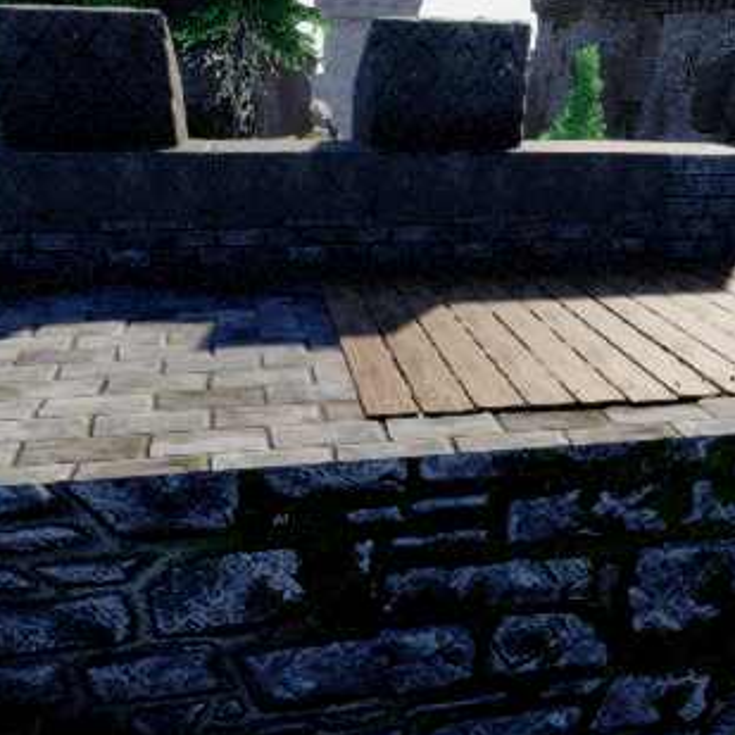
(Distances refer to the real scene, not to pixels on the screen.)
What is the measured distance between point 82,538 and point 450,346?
272 cm

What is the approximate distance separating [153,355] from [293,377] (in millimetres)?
1049

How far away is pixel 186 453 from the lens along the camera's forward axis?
3.92 metres

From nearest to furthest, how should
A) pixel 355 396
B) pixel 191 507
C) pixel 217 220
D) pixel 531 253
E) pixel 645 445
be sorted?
1. pixel 191 507
2. pixel 645 445
3. pixel 355 396
4. pixel 217 220
5. pixel 531 253

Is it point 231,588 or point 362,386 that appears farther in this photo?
point 362,386

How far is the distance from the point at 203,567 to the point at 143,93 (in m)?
4.29

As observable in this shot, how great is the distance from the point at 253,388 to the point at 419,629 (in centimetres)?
176

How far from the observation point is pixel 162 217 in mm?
6654

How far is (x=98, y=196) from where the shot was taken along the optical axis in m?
6.52

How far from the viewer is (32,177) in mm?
6405

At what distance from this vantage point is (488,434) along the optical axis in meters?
4.10

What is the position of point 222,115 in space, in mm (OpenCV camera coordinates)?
(-5207, -8895, 29466)

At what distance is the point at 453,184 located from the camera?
6.92 metres

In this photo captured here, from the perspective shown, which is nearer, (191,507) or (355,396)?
(191,507)

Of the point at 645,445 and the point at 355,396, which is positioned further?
the point at 355,396

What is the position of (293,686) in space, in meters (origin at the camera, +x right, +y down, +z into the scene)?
(-0.43, 1.87, 4.25)

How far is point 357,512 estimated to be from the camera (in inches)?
153

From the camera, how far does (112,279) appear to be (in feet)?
22.2

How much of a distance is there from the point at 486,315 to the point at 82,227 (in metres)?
3.40

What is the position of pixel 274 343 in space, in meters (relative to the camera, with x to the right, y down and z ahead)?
(-0.64, -0.13, 5.41)

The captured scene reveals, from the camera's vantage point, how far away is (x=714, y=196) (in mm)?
7331

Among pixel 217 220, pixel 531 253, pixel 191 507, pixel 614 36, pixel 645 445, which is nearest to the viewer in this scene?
pixel 191 507

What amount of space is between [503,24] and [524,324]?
8.95 feet
